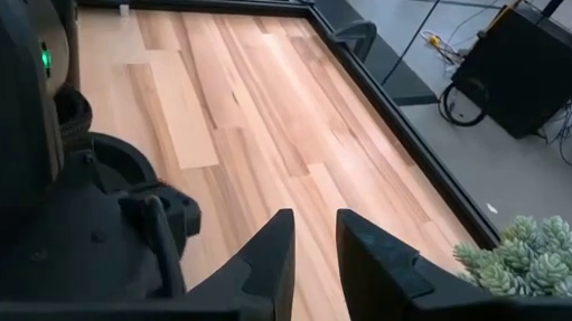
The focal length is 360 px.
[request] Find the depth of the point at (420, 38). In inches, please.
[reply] 111.2 inches
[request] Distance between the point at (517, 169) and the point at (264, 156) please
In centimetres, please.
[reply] 208.6 centimetres
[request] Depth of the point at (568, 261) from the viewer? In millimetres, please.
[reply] 233 millimetres
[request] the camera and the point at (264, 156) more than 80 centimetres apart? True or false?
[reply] False
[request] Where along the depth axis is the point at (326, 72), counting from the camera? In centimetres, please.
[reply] 55.4 centimetres
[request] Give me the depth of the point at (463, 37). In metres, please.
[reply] 3.055 metres
